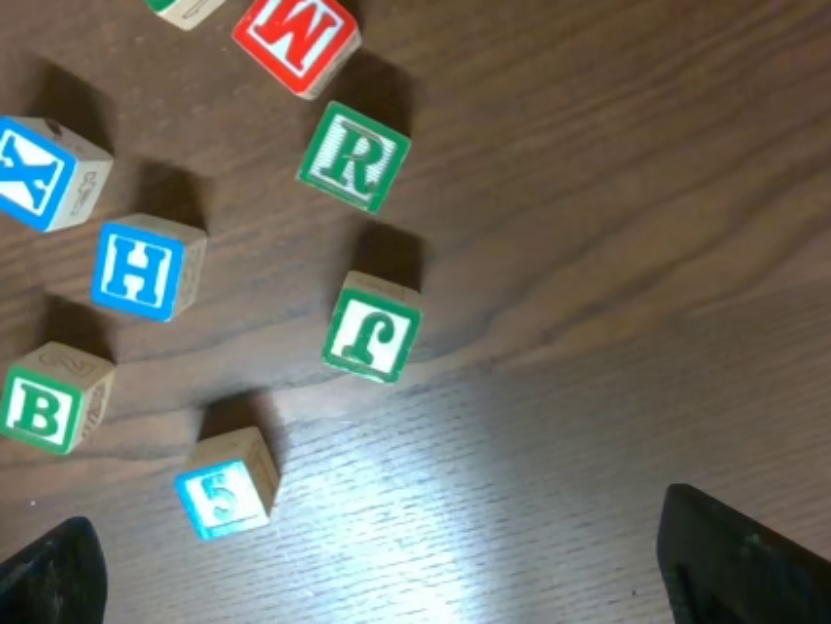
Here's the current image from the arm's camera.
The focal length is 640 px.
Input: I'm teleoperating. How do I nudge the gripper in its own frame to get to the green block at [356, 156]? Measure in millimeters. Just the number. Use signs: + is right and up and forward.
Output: [-2, 34, 143]
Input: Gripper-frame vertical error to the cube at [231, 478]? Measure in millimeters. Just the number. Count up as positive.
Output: -86
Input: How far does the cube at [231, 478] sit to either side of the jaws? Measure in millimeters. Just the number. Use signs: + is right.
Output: -51
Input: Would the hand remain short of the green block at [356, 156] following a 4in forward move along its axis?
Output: Yep
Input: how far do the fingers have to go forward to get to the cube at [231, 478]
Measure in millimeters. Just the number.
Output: 126
